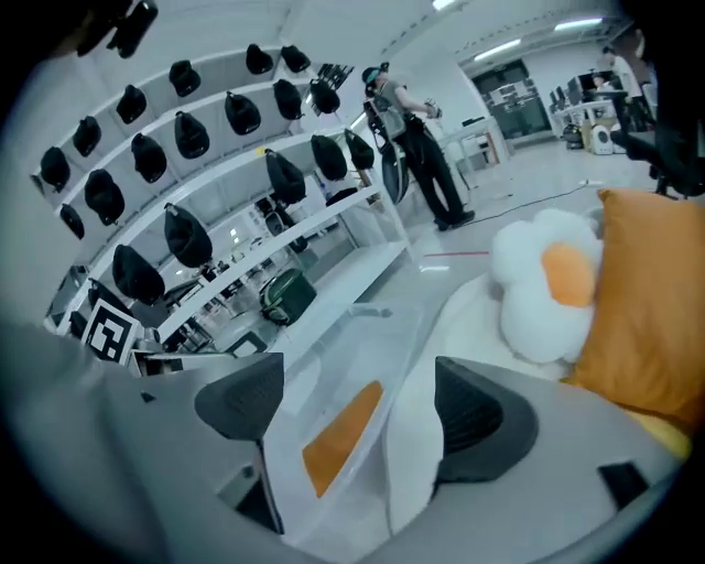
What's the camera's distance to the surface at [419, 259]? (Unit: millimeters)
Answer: 1201 mm
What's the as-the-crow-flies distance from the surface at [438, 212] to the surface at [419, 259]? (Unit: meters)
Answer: 0.486 m
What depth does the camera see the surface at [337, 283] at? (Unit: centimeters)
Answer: 112.7 cm
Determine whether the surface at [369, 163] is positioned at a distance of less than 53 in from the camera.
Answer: yes
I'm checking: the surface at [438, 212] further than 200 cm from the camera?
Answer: no
